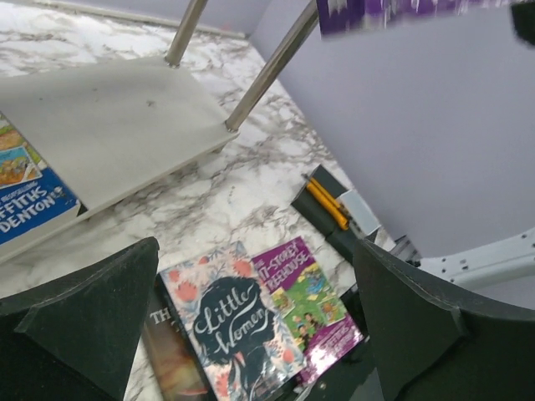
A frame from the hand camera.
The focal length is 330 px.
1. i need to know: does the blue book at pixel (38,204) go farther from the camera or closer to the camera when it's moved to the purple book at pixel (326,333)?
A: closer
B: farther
B
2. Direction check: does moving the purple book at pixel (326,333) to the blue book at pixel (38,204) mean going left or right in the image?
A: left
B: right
A
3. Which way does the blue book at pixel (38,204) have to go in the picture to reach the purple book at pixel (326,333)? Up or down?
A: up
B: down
B
